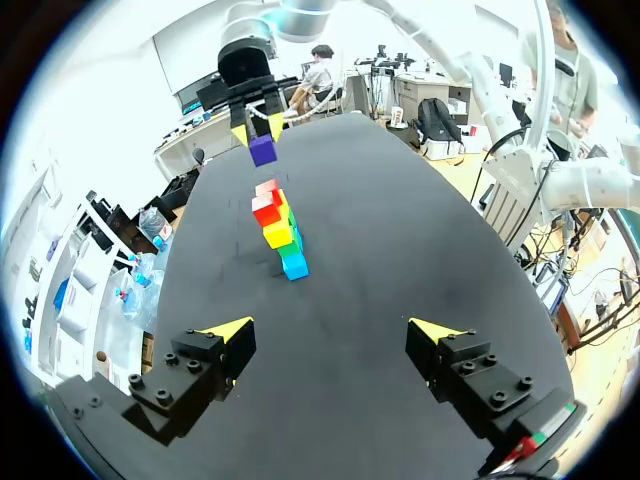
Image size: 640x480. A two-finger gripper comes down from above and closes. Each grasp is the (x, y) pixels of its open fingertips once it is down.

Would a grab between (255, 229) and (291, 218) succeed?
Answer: Yes

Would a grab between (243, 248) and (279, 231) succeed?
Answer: No

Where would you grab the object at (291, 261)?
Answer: [[246, 233], [299, 211]]

